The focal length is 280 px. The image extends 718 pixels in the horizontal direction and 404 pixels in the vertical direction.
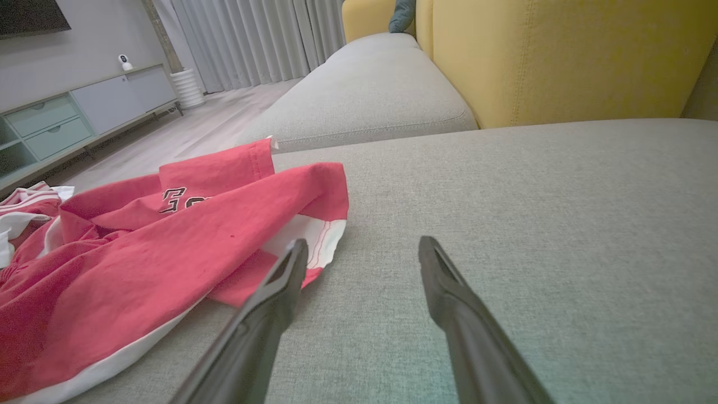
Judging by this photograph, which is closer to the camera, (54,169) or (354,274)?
(354,274)

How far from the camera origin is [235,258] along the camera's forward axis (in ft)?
0.59

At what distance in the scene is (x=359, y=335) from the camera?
15.4cm

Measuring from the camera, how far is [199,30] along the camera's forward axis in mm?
3271

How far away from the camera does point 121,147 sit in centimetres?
216.6

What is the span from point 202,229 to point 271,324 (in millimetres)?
151

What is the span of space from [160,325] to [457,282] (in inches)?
6.97

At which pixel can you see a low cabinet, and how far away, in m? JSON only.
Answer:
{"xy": [68, 120], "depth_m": 1.750}

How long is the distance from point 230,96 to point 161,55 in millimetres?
786

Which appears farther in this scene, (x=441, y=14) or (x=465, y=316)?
(x=441, y=14)

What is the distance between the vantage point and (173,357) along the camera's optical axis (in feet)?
0.54

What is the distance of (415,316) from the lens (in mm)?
156

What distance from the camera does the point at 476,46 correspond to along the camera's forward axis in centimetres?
57.7

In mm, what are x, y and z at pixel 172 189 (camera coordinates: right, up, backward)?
(-151, 28, -221)

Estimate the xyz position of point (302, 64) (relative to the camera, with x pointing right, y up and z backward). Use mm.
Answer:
(-707, 1974, -3394)

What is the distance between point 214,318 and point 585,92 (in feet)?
1.90

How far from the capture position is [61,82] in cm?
198.1

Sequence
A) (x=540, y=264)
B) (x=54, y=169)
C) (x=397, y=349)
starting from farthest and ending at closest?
1. (x=54, y=169)
2. (x=540, y=264)
3. (x=397, y=349)
